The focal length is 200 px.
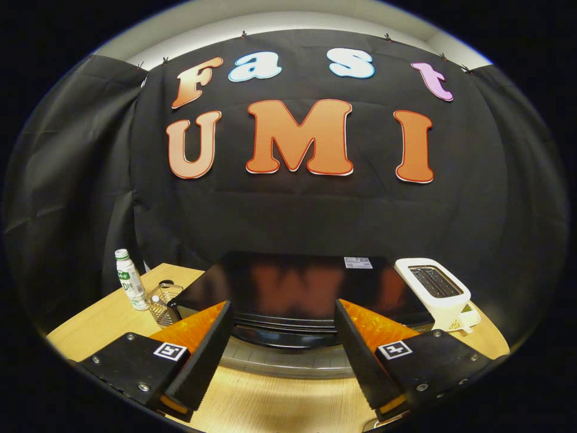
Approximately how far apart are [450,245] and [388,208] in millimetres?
318

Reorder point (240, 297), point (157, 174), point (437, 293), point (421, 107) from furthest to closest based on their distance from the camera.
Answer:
point (157, 174)
point (421, 107)
point (437, 293)
point (240, 297)

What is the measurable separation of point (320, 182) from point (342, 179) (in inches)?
2.63

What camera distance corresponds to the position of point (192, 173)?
0.671 m

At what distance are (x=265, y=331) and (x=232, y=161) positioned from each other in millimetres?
602

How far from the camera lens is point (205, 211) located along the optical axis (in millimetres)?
681

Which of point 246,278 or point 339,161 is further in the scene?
point 339,161

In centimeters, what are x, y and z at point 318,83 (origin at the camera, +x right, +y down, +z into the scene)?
(10.7, -52.2, 52.0)

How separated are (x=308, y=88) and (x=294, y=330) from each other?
0.727 metres

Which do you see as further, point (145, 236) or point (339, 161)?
point (145, 236)

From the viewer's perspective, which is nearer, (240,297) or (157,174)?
(240,297)

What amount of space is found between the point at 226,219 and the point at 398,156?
2.051ft

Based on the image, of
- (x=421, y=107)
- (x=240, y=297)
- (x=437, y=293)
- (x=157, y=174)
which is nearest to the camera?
(x=240, y=297)

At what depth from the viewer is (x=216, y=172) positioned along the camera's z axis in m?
0.645

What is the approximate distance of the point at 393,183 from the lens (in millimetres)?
541

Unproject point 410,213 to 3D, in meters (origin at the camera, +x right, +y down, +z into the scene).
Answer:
(0.390, -0.016, 0.546)

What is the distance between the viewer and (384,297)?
0.198 meters

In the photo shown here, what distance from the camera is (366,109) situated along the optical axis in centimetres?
51.1

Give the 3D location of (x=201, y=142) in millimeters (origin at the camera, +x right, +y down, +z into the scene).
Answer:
(-325, -324, 640)

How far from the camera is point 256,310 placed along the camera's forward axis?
0.598 ft

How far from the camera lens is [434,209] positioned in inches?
20.73

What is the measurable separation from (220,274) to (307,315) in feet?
0.475

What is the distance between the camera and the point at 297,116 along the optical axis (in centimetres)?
55.5
